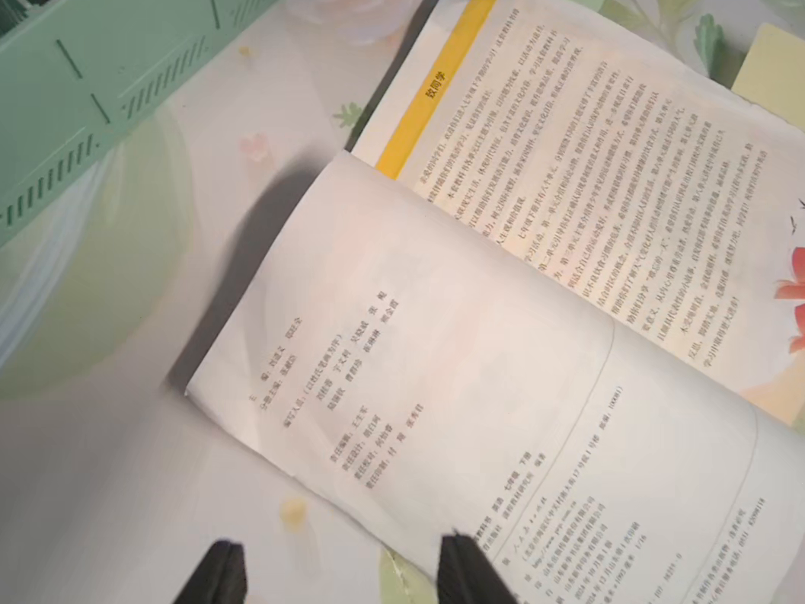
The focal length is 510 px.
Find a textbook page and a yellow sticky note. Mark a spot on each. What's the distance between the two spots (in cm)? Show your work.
Textbook page: at (446, 396), depth ≈ 23.2 cm
Yellow sticky note: at (787, 75), depth ≈ 29.5 cm
Difference across the image ≈ 26.1 cm
Depth difference = 29.5 − 23.2 = 6.3 cm
Total distance = √(difference across the image² + depth difference²) = √(26.1² + 6.3²) = 26.8 cm
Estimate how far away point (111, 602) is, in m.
0.22
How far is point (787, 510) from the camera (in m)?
0.23
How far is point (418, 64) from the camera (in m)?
0.29
